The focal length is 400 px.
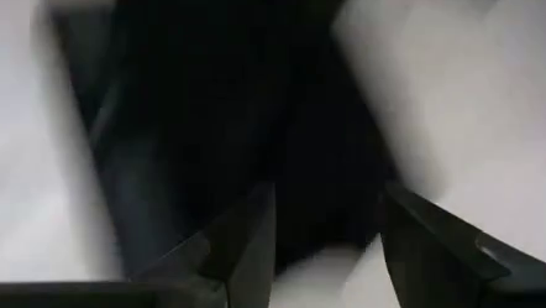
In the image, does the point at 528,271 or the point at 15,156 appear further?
the point at 15,156

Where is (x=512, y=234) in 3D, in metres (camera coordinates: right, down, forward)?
(0.164, 0.055, 0.269)

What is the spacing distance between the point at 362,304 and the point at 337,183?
0.072 m

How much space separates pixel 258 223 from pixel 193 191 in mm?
148

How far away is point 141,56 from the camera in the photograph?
22.7 cm

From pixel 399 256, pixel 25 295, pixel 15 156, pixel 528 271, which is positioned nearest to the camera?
pixel 25 295

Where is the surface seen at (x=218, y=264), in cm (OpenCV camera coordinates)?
(-0.9, 1.7, 6.5)

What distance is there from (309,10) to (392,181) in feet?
0.401

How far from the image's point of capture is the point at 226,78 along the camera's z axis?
23.6cm

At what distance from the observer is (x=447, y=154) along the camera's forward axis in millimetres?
267

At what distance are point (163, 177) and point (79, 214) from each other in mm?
44

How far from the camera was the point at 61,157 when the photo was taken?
210 millimetres

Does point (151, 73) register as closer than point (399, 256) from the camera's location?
No

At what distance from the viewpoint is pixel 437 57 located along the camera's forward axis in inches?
10.84

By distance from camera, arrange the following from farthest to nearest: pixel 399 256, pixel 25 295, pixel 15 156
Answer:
pixel 15 156 → pixel 399 256 → pixel 25 295

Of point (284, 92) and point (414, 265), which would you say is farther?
point (284, 92)

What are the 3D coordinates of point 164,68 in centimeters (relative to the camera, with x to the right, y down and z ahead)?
(-6.1, -4.9, 22.9)

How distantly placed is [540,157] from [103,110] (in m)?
0.297

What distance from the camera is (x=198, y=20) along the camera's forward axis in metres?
0.237

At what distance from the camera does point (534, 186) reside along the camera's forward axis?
27.9cm

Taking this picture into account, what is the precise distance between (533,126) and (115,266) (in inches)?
11.56

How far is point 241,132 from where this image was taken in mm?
234

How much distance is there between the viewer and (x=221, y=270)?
2.47 inches
